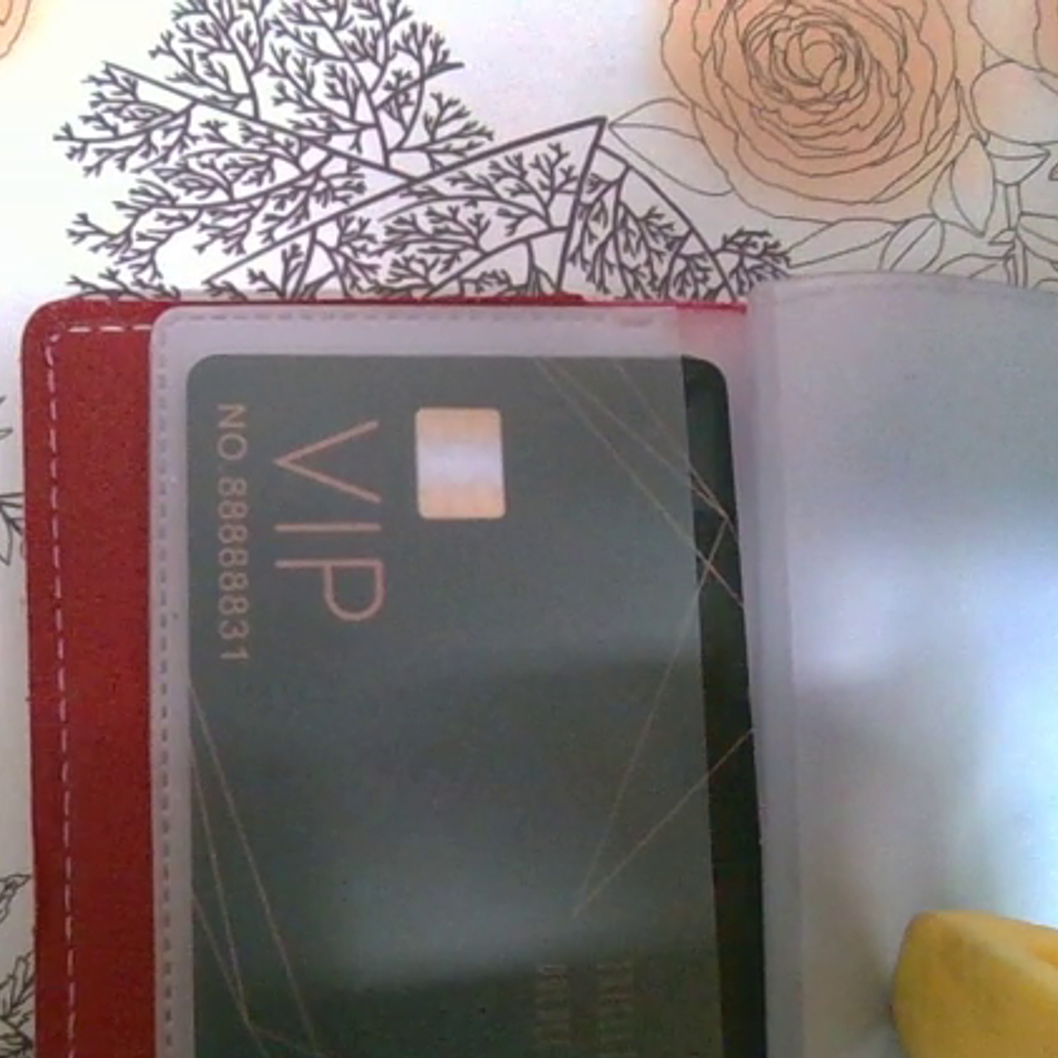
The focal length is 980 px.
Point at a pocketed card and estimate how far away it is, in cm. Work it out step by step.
Location: (468, 981)
Opposite edges: (166, 783), (752, 775)
Size in pixels = sqrt((752 - 166)^2 + (783 - 775)^2) = 586 px
Actual size ≈ 5.7 cm
Depth = focal length * actual size / size in pixels = 980 * 5.7 / 586 = 9.5 cm
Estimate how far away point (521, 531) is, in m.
0.096
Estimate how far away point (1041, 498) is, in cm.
10.2
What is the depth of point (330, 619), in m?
0.093
